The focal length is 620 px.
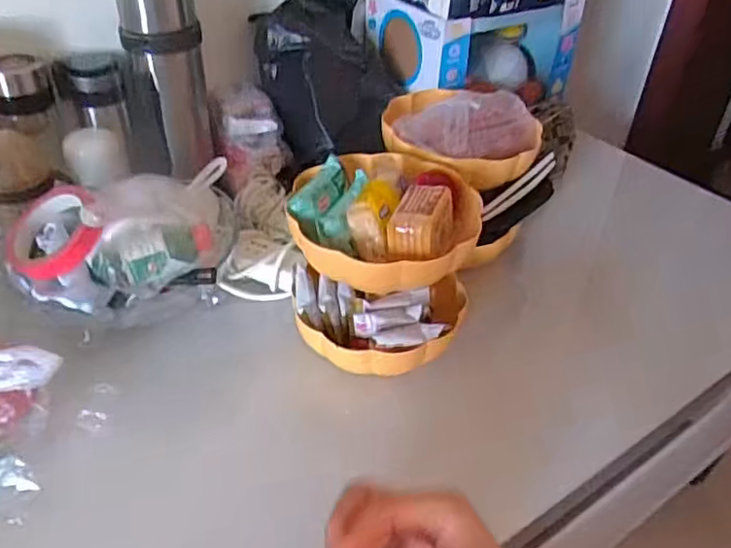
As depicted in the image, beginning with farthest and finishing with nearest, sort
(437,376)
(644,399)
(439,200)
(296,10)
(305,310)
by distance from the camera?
(644,399) > (296,10) > (437,376) > (305,310) > (439,200)

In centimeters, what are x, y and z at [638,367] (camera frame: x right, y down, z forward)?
(50.7, 17.5, 116.2)

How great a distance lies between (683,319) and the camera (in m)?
1.050

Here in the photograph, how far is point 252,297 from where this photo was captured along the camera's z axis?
0.705 meters

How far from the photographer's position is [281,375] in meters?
0.687

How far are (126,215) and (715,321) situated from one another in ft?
2.866

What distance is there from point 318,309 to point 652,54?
1172 millimetres

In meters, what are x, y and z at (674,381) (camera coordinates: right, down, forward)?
(0.526, 0.183, 1.066)

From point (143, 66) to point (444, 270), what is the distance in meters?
0.461

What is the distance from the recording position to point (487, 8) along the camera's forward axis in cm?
83.8

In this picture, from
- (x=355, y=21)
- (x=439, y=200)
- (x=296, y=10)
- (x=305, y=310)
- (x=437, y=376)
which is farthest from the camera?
(x=355, y=21)

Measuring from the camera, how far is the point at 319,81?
82.5 cm

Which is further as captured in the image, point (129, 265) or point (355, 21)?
point (355, 21)

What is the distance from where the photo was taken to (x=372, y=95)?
0.972m

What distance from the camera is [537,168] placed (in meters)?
0.712

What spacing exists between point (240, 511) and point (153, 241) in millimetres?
304

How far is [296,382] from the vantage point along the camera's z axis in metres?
0.685

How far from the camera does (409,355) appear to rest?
595 millimetres

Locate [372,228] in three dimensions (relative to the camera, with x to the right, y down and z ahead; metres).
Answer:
(0.006, -0.040, 0.543)

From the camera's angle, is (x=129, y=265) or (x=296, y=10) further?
(x=296, y=10)

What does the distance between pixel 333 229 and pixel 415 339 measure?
135 millimetres

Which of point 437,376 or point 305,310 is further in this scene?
point 437,376

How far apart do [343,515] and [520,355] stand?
53.1 cm
